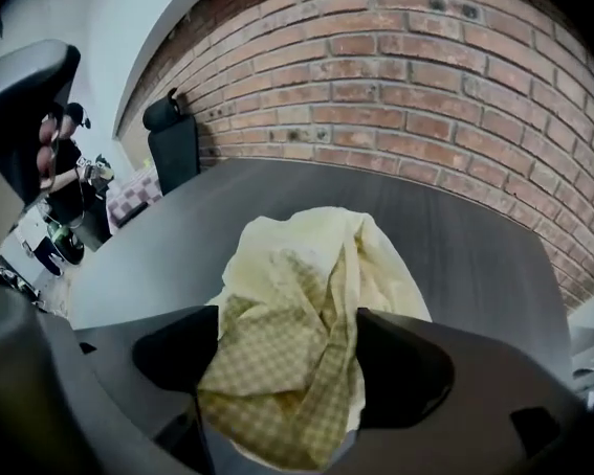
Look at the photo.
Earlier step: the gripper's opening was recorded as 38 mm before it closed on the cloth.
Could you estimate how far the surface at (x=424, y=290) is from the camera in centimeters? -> 18.0
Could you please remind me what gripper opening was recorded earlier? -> 38 mm
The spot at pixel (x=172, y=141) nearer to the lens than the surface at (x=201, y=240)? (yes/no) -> No.
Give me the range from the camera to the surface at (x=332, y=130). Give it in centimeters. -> 38.1
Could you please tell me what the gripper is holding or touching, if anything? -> The gripper is holding a crumpled, pale yellow checkered cloth.
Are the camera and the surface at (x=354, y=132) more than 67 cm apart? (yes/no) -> No.
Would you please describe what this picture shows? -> A wide-angle view from a gripper shows its black jaws around a crumpled yellow checkered cloth over a dark table, with a brick wall behind and a person off to the left.
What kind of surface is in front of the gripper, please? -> A dark grey tabletop
